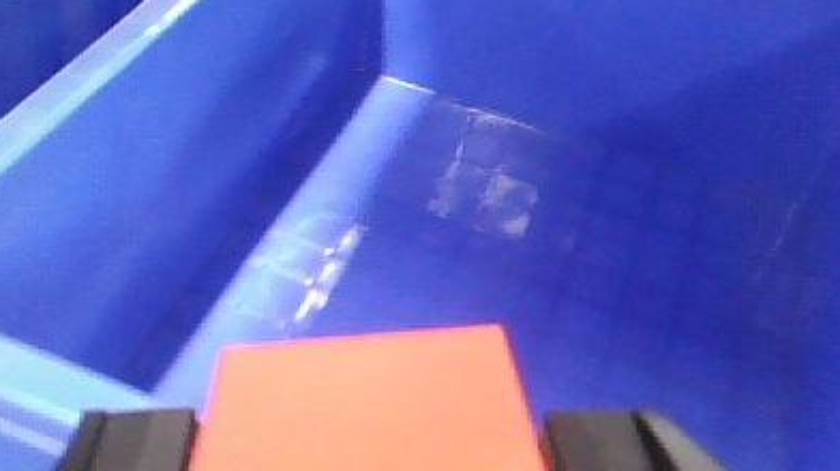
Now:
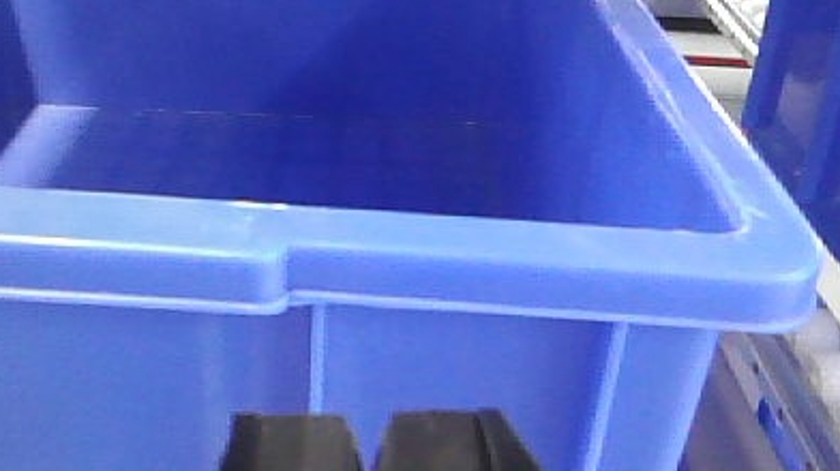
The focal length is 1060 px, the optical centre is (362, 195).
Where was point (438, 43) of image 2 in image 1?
[787, 126]
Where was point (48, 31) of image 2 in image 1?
[408, 15]
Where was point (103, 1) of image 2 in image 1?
[466, 2]
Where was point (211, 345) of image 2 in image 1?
out of view
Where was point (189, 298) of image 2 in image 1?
out of view
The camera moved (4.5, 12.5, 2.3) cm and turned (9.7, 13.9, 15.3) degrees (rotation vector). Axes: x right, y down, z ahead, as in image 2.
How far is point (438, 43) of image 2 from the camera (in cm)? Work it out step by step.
Same point in image 1: (787, 126)
Lens distortion: small
Corrected for the turn = (787, 126) rotated by (-9.7, -13.9, -15.3) degrees = (504, 233)
Disparity in y = 233 - 43 = 190 px
Pixels from centre = 233 - 195 = 38 px
Depth = (focal length · move down - pixels from centre · move ahead) / disparity = (1060 · 12.5 - 38 · 2.3) / 190 = (13250 - 87.4) / 190 = 13162.6 / 190 = 69.3 cm
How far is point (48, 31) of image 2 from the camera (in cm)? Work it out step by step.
Same point in image 1: (408, 15)
Lens distortion: small
Corrected for the turn = (408, 15) rotated by (-9.7, -13.9, -15.3) degrees = (126, 222)
Disparity in y = 222 - 31 = 191 px
Pixels from centre = 222 - 195 = 27 px
Depth = (focal length · move down - pixels from centre · move ahead) / disparity = (1060 · 12.5 - 27 · 2.3) / 191 = (13250 - 62.1) / 191 = 13187.9 / 191 = 69.0 cm
